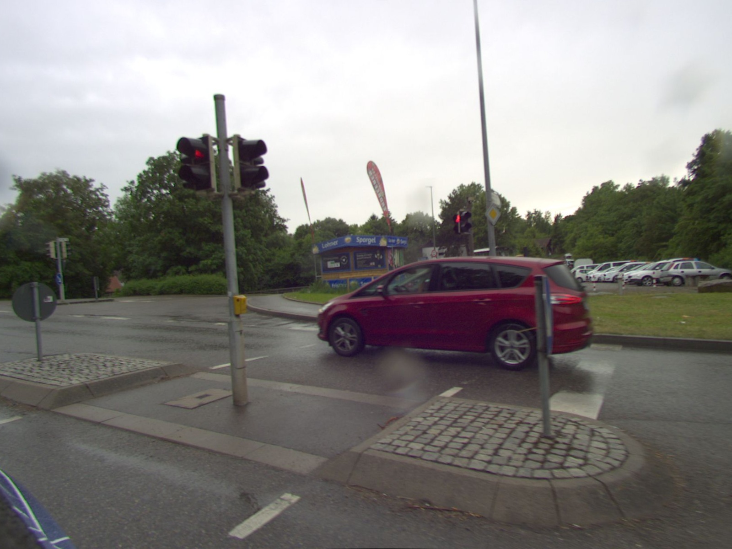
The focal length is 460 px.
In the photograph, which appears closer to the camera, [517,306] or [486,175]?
[517,306]

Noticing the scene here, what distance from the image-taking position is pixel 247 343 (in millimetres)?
9876

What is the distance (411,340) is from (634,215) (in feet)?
222

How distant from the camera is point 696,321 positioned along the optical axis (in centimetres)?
951

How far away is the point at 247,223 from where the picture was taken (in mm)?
42813

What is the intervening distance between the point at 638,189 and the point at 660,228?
26411mm

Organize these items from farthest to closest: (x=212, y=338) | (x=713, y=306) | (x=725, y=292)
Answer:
(x=725, y=292), (x=713, y=306), (x=212, y=338)

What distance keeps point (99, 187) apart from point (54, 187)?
412 cm

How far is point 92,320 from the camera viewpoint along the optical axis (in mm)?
16707

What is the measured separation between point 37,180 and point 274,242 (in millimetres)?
26176

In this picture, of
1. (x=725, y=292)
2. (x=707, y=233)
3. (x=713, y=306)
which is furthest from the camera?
(x=707, y=233)

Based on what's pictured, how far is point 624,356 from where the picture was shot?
5.69m

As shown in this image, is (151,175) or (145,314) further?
(151,175)

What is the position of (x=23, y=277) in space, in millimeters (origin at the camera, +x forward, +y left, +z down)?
(36797, 26692, 182)

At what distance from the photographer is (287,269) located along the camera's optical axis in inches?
2110

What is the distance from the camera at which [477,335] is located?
660cm

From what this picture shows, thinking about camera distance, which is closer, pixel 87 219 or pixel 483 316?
pixel 483 316

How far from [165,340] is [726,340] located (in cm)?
1118

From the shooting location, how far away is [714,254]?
2915 cm

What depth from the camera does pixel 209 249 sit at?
39572 mm

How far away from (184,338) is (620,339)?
367 inches

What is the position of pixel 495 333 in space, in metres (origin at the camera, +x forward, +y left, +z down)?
(6.47, -1.86, 0.83)

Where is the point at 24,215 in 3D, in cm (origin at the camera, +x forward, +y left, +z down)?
(3832, 2769, -463)
